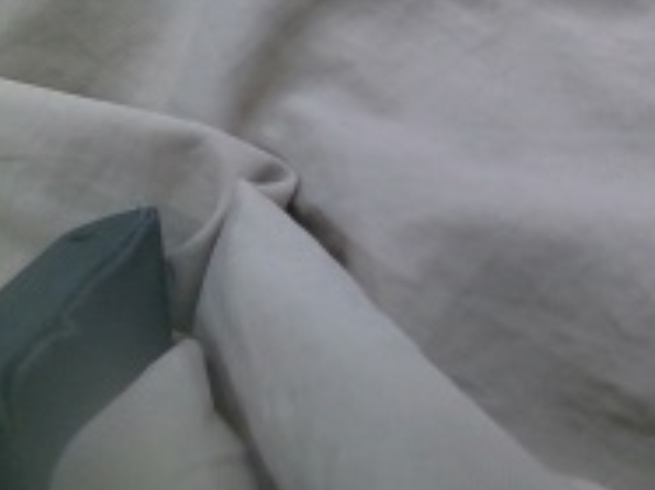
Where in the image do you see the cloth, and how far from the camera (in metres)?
(408, 159), 0.101 metres

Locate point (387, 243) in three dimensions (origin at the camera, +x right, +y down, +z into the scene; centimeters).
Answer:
(0.8, 0.0, 9.5)

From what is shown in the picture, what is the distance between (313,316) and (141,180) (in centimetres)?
4.1

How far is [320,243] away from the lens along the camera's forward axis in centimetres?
10.4

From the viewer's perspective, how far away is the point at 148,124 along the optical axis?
0.374 feet

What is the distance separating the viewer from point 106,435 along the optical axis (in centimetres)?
8.1

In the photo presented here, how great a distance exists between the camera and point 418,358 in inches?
3.13

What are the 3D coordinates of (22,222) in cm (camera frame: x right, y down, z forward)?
(-4.5, -0.4, 11.7)

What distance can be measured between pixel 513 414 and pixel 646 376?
0.016m

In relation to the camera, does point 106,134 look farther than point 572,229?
Yes

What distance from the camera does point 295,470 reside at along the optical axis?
7.8 centimetres

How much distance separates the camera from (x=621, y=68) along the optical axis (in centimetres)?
10.0

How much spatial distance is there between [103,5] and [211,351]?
3.06 inches

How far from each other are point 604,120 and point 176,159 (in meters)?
0.060

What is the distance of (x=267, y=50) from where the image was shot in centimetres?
12.4

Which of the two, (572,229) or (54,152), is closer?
(572,229)

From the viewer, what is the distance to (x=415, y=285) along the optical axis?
0.092 metres

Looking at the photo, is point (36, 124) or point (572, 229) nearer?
point (572, 229)
